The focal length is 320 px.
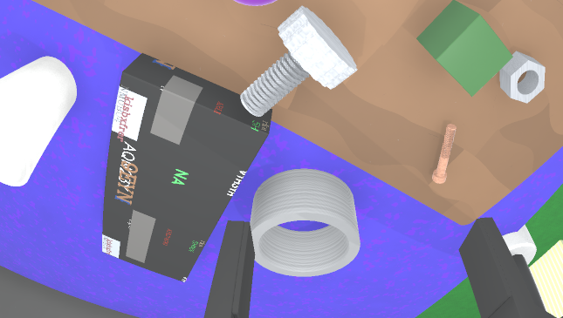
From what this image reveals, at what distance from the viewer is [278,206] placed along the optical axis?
240 mm

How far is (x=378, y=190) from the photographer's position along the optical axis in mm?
278

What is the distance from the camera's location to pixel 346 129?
0.237 metres

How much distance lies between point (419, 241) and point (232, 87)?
258 mm

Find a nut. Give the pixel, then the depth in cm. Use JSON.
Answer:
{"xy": [529, 81], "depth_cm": 18.8}

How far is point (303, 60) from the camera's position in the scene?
0.157 m

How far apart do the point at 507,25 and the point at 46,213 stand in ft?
1.677

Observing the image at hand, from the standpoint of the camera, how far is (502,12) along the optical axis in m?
0.166

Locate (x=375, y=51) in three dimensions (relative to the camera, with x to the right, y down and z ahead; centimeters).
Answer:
(6.1, -7.0, 19.6)

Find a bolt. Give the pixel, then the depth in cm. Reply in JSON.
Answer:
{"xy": [310, 57], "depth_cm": 15.5}

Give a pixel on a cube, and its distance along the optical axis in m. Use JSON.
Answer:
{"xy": [465, 46], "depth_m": 0.151}

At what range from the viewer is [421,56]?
195 mm

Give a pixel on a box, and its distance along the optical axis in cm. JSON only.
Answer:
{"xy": [173, 165], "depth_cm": 22.5}

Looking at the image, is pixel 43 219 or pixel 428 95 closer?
pixel 428 95

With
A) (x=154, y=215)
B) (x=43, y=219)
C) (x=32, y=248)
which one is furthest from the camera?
(x=32, y=248)

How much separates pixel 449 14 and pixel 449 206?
195 mm

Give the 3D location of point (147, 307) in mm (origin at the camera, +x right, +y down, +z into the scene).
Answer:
(-236, 254, 486)

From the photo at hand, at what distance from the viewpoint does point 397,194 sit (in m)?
0.281

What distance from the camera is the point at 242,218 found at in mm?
311

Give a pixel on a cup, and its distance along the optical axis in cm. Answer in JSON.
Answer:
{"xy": [24, 111], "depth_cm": 15.9}

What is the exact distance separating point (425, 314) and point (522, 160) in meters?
2.429
